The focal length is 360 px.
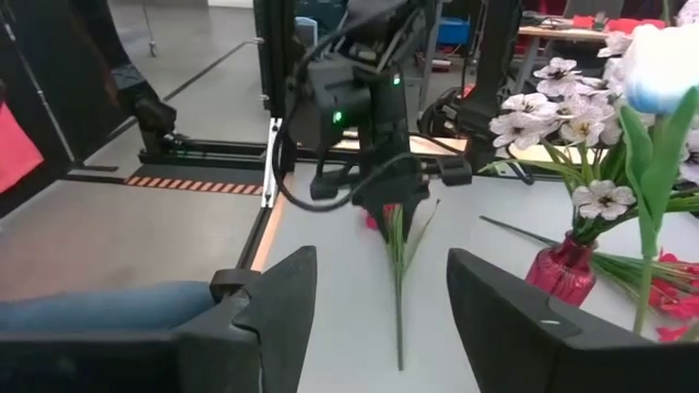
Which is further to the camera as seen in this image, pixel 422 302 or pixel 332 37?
pixel 422 302

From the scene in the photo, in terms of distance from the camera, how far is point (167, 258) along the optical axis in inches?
61.65

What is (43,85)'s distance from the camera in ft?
6.330

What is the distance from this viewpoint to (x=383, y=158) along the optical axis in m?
0.358

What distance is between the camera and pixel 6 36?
1725 mm

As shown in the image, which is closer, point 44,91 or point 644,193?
point 644,193

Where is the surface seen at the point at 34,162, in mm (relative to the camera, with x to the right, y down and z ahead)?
(-1721, -195, 1896)

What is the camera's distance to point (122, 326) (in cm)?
55.6

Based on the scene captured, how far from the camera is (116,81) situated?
56.7 centimetres

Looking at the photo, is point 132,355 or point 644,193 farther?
point 644,193

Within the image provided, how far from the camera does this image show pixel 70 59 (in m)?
2.098

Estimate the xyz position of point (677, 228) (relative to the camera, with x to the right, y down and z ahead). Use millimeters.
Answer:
(523, 49, 559)

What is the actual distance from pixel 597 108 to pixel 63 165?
2.653 meters

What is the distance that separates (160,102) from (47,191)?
1872 millimetres

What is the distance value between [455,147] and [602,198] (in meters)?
0.473

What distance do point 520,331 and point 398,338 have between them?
0.347 m

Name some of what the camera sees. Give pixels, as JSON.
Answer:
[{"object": "red bloom", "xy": [372, 223]}]

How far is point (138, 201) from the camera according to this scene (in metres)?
1.883
